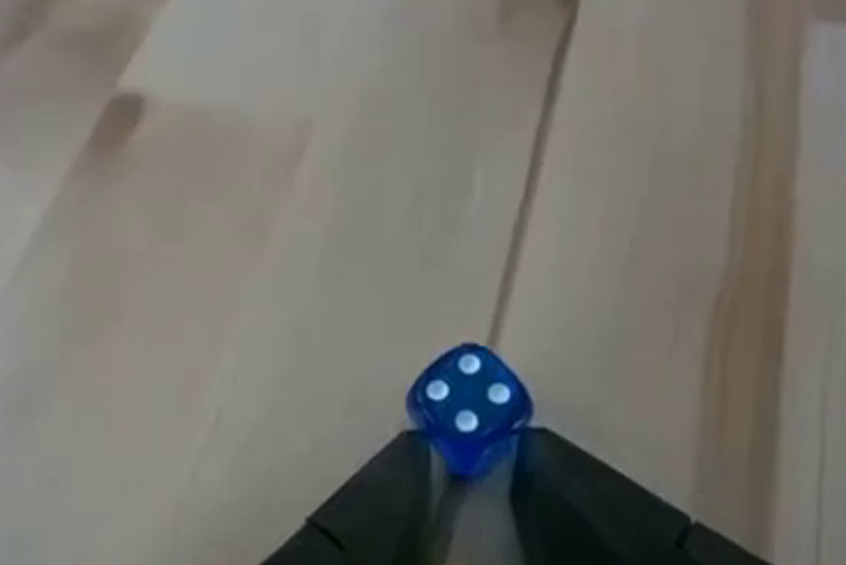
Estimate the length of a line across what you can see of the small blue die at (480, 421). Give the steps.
True size ≈ 1.7 cm
Edges: (434, 359), (506, 455)
Size in pixels = √((506 − 434)² + (455 − 359)²) = 120 px
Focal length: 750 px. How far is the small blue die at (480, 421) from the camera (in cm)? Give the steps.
Distance from the camera = focal length × true size / size in pixels = 750 × 1.7 / 120 = 10.6 cm
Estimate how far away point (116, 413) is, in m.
0.115
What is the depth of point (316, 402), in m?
0.113
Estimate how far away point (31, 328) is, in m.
0.122
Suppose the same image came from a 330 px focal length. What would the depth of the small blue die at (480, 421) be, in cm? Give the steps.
Distance from the camera = focal length × true size / size in pixels = 330 × 1.7 / 120 = 4.7 cm
